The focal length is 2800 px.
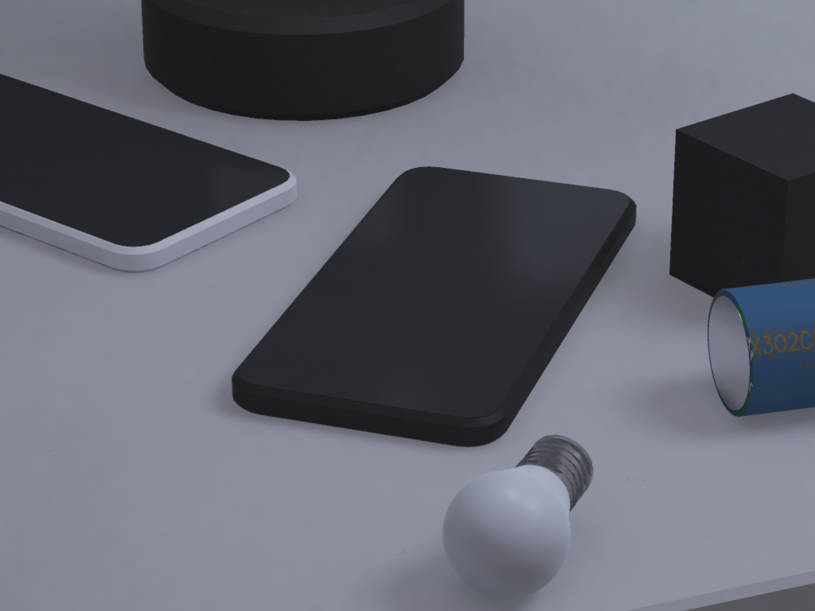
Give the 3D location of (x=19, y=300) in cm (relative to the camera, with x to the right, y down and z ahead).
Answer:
(-10.9, -0.1, 78.5)

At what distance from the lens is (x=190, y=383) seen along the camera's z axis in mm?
740

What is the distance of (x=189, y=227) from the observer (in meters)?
0.809

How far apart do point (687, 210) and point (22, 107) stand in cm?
23.0

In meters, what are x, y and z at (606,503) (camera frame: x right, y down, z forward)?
(0.048, 0.048, 0.684)

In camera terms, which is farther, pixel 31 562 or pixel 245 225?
pixel 245 225

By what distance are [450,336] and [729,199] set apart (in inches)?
3.49

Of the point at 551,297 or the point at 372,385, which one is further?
the point at 551,297

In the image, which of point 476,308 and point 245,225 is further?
point 245,225

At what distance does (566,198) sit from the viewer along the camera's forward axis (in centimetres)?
82.8

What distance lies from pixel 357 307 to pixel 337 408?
0.179 ft

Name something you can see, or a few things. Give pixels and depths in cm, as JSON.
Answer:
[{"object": "phone", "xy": [438, 307], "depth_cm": 76.2}]

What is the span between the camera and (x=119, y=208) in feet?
2.696

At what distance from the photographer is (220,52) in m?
0.895

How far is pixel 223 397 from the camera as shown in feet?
2.405

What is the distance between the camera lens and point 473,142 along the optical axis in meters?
0.887

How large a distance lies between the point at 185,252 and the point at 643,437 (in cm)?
16.4

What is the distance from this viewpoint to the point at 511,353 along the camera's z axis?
0.737 meters
